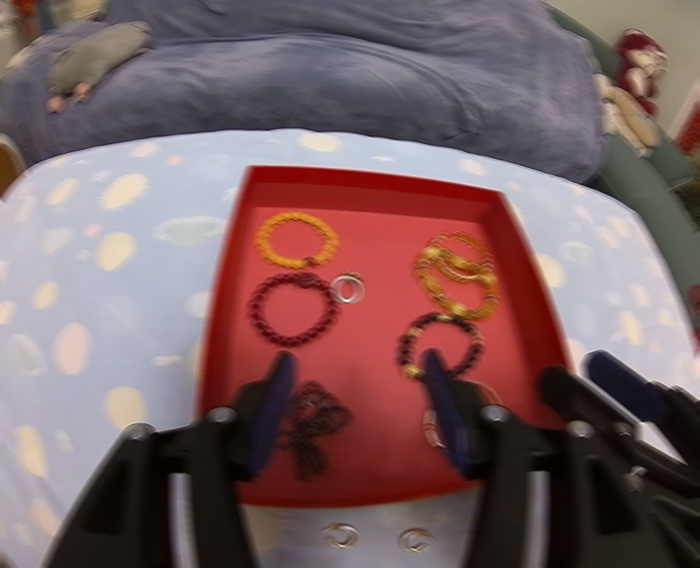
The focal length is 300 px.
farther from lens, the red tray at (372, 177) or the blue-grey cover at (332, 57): The blue-grey cover
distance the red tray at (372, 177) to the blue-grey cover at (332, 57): 67cm
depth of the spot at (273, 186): 25cm
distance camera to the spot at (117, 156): 30cm
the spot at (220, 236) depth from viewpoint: 25cm
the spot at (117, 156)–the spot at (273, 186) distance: 28cm
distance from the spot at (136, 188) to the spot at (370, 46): 87cm
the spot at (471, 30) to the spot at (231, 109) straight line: 94cm
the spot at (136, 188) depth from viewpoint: 27cm
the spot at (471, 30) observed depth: 78cm
